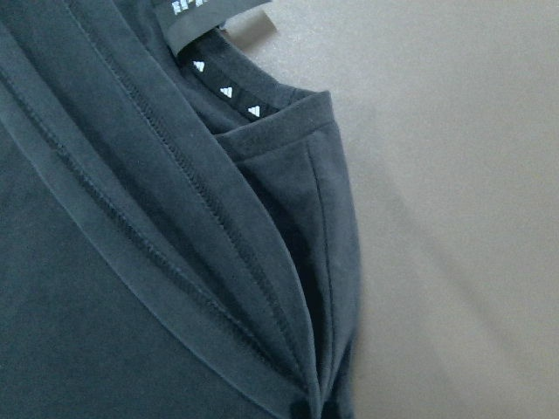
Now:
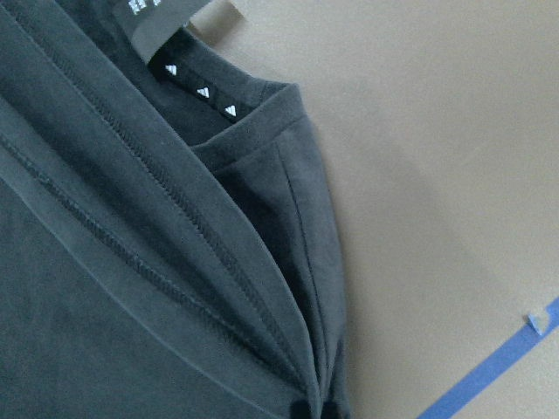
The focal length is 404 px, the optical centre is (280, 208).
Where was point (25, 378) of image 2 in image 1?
out of view
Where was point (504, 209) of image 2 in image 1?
out of view
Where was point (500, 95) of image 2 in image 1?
out of view
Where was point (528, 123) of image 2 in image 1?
out of view
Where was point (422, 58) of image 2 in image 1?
out of view
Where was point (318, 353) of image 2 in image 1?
moved
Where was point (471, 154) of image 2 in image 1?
out of view
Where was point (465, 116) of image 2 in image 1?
out of view
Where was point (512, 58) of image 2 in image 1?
out of view
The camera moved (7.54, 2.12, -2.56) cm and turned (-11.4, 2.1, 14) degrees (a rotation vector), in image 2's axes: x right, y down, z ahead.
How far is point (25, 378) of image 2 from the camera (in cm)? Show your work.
Same point in image 1: out of view, so can't triangulate
Depth by eye ≈ 20.7 cm
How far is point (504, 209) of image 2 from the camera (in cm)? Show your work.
Same point in image 1: out of view, so can't triangulate
Depth by eye ≈ 19.0 cm
